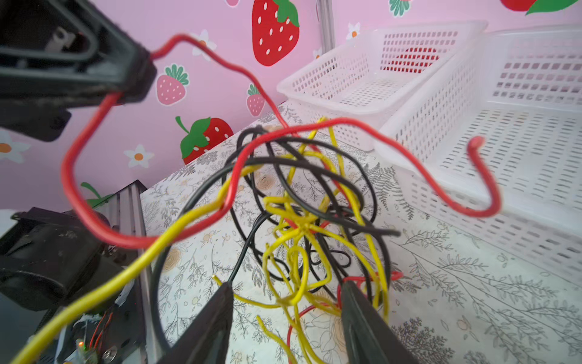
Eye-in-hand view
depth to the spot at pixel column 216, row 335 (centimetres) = 7
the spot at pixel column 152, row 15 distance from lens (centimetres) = 44
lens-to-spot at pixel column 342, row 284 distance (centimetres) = 17
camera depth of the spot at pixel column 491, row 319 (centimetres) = 18
